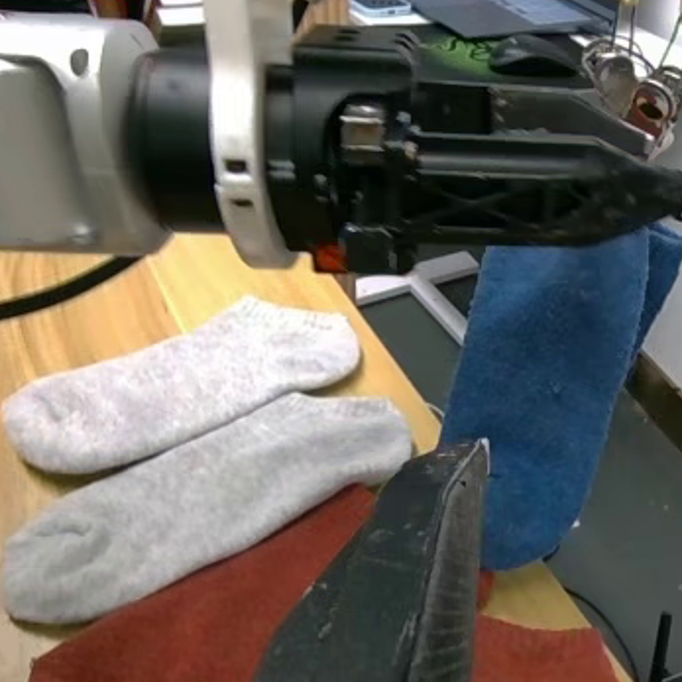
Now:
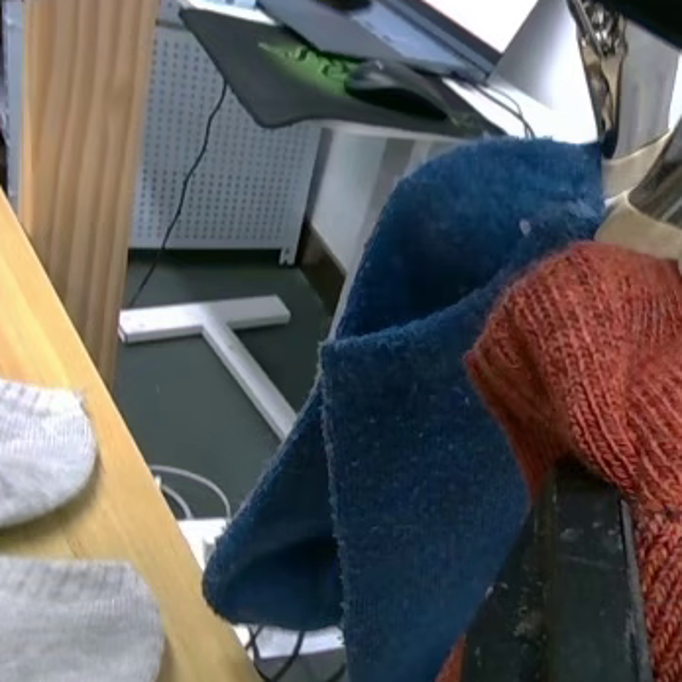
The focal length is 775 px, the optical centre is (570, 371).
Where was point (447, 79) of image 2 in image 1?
[574, 35]
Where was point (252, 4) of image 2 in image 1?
[409, 10]
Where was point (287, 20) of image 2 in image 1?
[438, 17]
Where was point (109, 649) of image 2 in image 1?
[385, 440]
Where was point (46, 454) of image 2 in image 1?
[335, 348]
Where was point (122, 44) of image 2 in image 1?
hidden
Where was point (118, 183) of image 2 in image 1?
hidden
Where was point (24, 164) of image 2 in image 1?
hidden
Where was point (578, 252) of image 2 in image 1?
moved
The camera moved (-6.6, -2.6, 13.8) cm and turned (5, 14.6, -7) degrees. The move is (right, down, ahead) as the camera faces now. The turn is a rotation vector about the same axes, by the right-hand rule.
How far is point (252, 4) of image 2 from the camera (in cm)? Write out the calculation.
Same point in image 1: (409, 10)
Lens distortion: small
Without the rotation = (409, 10) rotated by (-5, -14.6, 7) degrees = (243, 34)
Shift in y = 34 - 4 = 30 px
Pixels from centre = 34 - 371 = -337 px
Depth = (focal length · move down - pixels from centre · move ahead) / shift = (775 · (-2.6) - (-337) · 13.8) / 30 = (-2015 - (-4650.6)) / 30 = 2635.6 / 30 = 87.9 cm
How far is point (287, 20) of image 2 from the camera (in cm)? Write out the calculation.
Same point in image 1: (438, 17)
Lens distortion: small
Without the rotation = (438, 17) rotated by (-5, -14.6, 7) degrees = (274, 48)
Shift in y = 48 - 20 = 28 px
Pixels from centre = 48 - 371 = -323 px
Depth = (focal length · move down - pixels from centre · move ahead) / shift = (775 · (-2.6) - (-323) · 13.8) / 28 = (-2015 - (-4457.4)) / 28 = 2442.4 / 28 = 87.2 cm
